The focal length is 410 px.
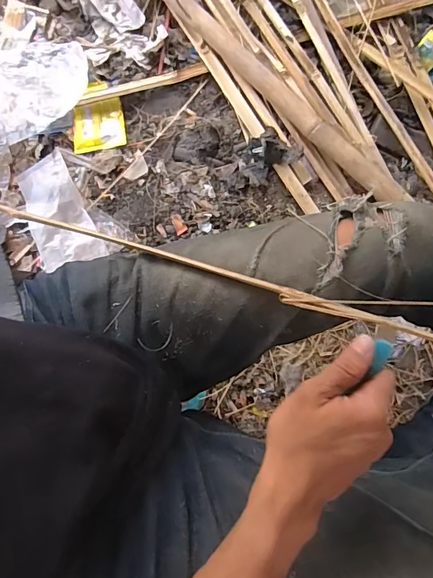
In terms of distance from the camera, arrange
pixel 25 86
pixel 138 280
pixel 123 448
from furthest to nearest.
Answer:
pixel 25 86
pixel 138 280
pixel 123 448

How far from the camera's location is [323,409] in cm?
31.6

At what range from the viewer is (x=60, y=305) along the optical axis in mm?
433

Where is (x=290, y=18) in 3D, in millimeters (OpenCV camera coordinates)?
(152, -556, 805)

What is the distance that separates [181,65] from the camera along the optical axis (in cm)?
82.8

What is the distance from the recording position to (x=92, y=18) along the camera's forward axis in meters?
0.820

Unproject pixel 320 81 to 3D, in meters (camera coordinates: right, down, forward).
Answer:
(0.204, -0.408, 0.776)

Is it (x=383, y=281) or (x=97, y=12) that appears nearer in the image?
(x=383, y=281)

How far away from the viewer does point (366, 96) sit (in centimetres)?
79.4

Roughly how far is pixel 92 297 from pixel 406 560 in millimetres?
389

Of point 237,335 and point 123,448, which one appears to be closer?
point 123,448

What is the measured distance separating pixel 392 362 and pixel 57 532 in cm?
58.8

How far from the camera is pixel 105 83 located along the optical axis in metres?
0.809

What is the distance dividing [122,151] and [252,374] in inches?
19.22

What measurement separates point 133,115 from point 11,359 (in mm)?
608

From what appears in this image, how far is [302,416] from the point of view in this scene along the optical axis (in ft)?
1.045

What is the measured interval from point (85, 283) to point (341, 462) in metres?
0.296

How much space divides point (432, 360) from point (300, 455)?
53.0cm

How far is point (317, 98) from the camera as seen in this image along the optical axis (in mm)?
783

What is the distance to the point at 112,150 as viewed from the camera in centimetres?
79.4

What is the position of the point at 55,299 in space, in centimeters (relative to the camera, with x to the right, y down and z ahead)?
(-16.7, 1.0, 43.8)

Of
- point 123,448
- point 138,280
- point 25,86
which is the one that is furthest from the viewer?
point 25,86

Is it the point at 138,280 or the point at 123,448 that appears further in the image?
the point at 138,280
